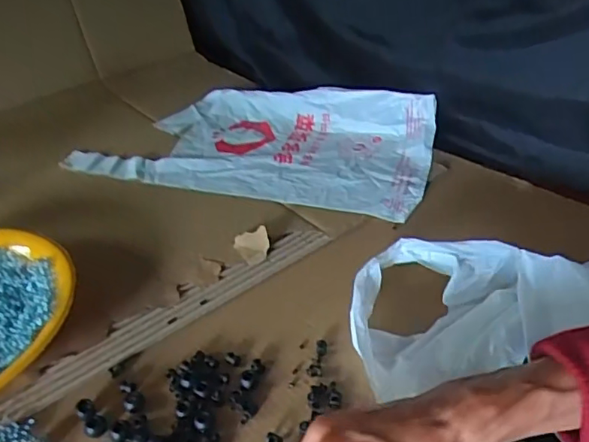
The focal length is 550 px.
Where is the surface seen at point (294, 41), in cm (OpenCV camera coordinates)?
(0.1, -28.4, 86.7)

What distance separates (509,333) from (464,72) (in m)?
0.371

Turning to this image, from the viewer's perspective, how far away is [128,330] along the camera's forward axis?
0.483 metres

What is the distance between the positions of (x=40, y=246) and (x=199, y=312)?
175 millimetres

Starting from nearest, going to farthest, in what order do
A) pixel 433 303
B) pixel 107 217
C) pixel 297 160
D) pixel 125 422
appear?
pixel 125 422 → pixel 433 303 → pixel 107 217 → pixel 297 160

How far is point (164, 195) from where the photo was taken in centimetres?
66.3

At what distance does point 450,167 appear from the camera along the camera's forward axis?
667mm

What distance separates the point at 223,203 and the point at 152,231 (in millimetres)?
91

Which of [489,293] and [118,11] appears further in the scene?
[118,11]

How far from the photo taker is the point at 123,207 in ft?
2.111

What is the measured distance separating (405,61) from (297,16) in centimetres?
20.9

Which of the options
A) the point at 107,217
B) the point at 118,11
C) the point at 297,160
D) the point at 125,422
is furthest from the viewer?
the point at 118,11

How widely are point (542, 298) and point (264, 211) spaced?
0.316 meters

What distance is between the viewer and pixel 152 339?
0.476m

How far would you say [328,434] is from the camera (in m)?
0.275

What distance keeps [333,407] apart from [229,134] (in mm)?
464

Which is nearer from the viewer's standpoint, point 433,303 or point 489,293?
point 489,293

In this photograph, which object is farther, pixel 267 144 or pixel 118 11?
pixel 118 11

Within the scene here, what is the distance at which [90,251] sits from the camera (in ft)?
1.872

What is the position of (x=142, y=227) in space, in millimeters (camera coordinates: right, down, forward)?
(-171, 7, 613)

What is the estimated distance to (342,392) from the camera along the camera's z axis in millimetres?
418

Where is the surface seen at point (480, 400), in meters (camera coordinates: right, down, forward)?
(0.096, 0.093, 0.283)

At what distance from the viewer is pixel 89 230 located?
23.60 inches
